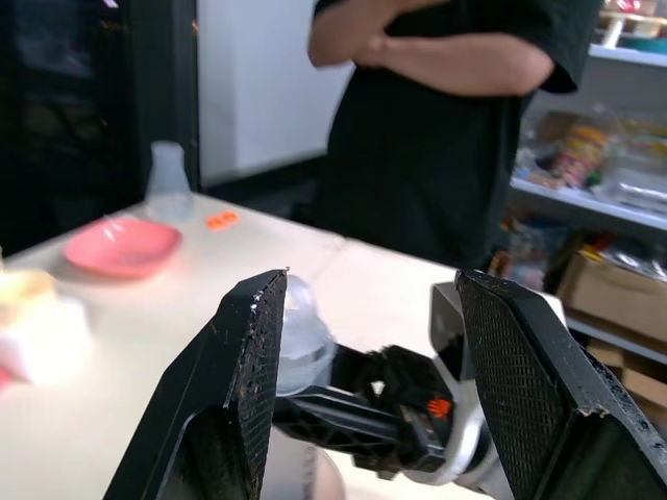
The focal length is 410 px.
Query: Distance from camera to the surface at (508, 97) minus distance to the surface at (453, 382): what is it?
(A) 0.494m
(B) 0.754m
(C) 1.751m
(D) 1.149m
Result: A
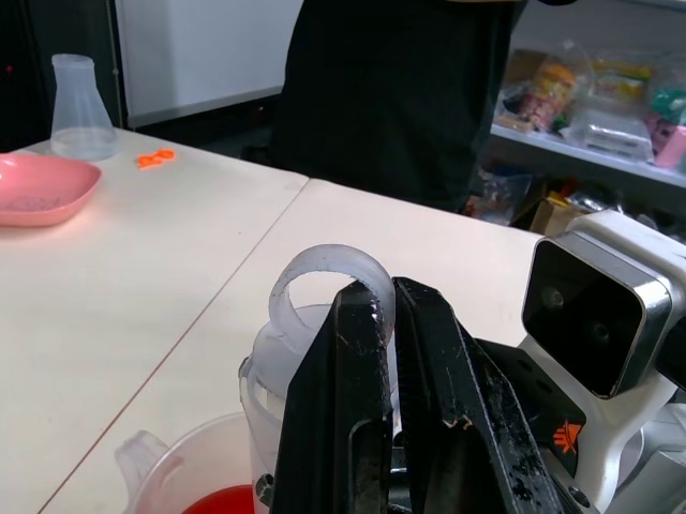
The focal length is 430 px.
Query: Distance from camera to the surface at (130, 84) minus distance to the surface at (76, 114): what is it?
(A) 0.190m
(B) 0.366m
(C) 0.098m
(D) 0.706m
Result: B
